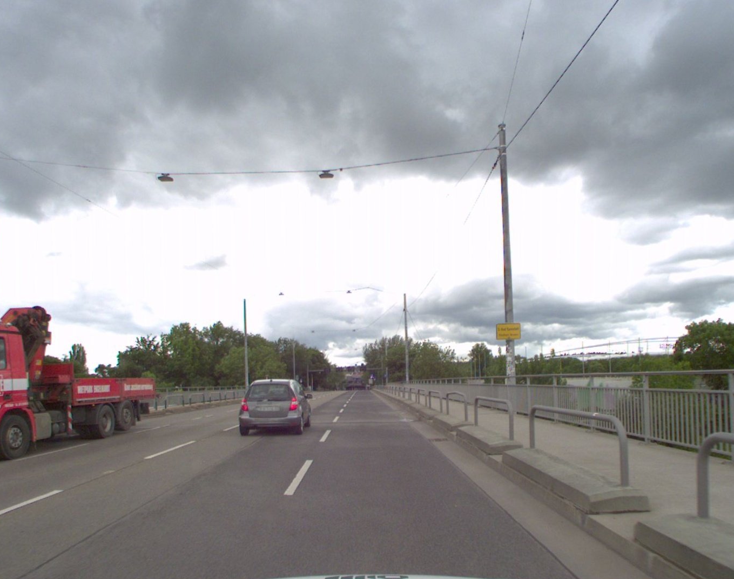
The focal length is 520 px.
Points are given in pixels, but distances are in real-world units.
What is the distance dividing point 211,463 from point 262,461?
91 cm

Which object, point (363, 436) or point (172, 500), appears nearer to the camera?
point (172, 500)

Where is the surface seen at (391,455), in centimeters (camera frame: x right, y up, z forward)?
(47, -320, 988)

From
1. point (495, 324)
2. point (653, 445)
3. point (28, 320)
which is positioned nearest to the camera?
point (653, 445)

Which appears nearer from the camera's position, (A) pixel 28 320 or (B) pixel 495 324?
(A) pixel 28 320

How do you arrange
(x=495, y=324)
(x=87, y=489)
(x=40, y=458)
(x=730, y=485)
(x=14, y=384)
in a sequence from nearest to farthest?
(x=730, y=485), (x=87, y=489), (x=40, y=458), (x=14, y=384), (x=495, y=324)

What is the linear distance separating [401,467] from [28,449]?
8.98 m

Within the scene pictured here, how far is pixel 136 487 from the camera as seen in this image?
23.0ft

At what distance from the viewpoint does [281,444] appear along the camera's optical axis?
1166 cm

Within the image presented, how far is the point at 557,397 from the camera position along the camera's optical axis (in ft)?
45.4

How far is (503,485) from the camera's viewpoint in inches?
275

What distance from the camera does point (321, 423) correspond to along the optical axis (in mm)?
17337

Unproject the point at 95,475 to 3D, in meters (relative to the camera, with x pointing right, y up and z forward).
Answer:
(-4.26, -2.86, 7.77)

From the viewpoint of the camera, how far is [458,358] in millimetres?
64636

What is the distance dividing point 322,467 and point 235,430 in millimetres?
7419

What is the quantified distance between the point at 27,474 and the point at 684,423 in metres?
11.0

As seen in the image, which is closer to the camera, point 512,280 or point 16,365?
point 16,365

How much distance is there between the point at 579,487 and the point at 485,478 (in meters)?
2.29

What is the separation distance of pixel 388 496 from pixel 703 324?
77.1 m

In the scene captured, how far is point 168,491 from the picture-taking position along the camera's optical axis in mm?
6695

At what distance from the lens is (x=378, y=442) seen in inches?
469

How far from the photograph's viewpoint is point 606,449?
28.8 feet

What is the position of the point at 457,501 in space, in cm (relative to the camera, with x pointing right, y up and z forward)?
(110, -254, 607)
